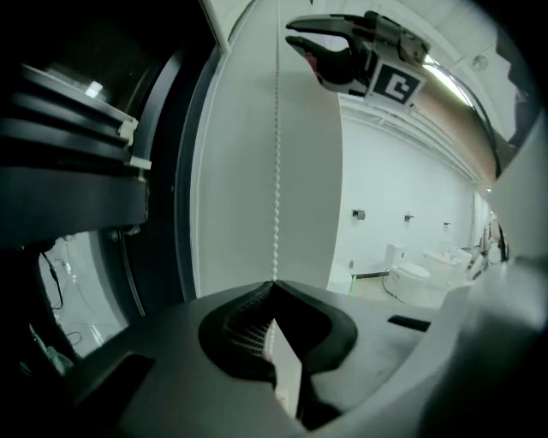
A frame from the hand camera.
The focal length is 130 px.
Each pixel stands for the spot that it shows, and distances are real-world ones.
Q1. What's the distance between the spot at column 250, row 149 and the spot at column 372, row 236?
A1. Roughly 91 inches.

Q2. camera to the spot at column 205, row 227 distance pls
A2. It's 8 inches away.

Q3. Figure out the depth difference between the spot at column 372, row 236 and the closer spot at column 250, row 149
A3. The spot at column 372, row 236 is 64 inches farther back.

Q4. How far from the camera would you say the spot at column 193, row 136 is?
A4. Maybe 7 inches.

Q5. How much more remote from the camera is the spot at column 366, row 158 than the spot at column 276, row 133?
A5. About 59 inches.

